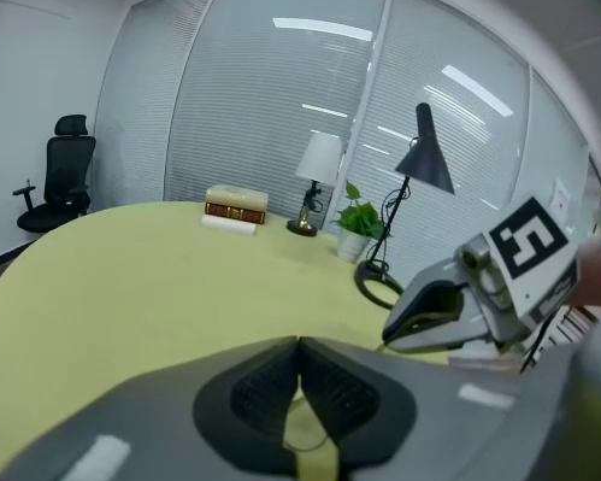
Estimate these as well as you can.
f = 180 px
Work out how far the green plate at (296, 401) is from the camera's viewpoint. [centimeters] I can't tell, because I don't see any green plate.
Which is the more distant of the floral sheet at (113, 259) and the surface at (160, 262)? This photo doesn't show any floral sheet.
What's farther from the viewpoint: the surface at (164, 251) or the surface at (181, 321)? The surface at (164, 251)
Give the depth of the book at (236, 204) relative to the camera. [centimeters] 62.4 cm
